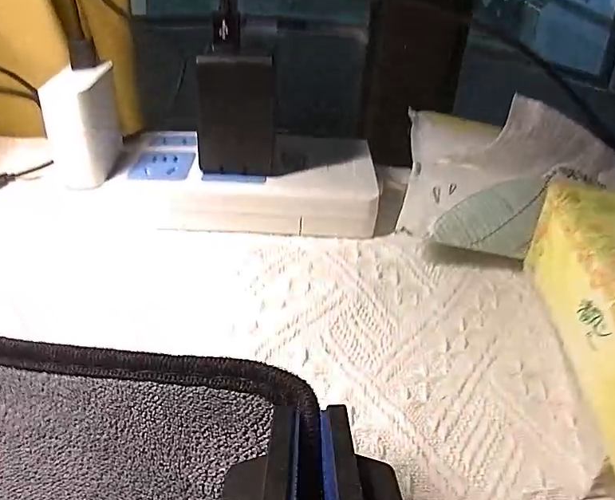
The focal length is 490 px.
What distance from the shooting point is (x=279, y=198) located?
0.25m

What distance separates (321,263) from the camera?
0.24 meters

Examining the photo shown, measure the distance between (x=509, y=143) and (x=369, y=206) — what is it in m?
0.08

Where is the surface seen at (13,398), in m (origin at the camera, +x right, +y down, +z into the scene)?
(-0.100, 0.048, 0.139)

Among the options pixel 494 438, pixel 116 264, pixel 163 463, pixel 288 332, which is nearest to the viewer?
pixel 163 463

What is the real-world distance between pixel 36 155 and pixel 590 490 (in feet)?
1.19

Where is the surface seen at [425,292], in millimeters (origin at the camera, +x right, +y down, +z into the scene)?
(57, 20, 233)

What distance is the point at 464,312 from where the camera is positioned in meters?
0.22

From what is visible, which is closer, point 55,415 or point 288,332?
point 55,415

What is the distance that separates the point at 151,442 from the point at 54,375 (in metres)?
0.05

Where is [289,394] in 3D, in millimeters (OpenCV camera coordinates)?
(-5, 41, 136)

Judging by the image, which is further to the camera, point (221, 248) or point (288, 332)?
point (221, 248)

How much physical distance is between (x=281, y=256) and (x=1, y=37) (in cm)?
22.6

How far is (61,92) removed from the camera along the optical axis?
21.2 centimetres

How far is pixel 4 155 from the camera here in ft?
0.99

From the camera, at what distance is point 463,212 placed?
236mm

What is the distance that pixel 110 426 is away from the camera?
13.1 centimetres

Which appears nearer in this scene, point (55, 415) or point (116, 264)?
point (55, 415)

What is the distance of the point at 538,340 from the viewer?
0.691ft

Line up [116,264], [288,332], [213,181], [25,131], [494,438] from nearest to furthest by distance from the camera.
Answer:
[494,438] < [288,332] < [116,264] < [213,181] < [25,131]

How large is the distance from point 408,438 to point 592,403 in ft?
0.23

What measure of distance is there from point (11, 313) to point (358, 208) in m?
0.18

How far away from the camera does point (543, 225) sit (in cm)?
19.5
